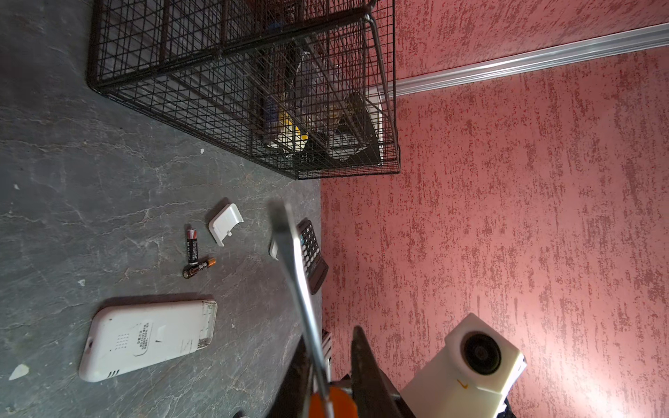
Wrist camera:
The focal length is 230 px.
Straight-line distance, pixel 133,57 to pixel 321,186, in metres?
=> 0.602 metres.
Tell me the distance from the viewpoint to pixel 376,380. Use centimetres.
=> 6.6 centimetres.
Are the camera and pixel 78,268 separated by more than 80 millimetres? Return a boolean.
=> True
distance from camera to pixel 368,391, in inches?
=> 2.4 inches.
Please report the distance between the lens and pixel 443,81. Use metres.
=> 0.690 metres.
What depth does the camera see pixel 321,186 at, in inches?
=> 32.1 inches.
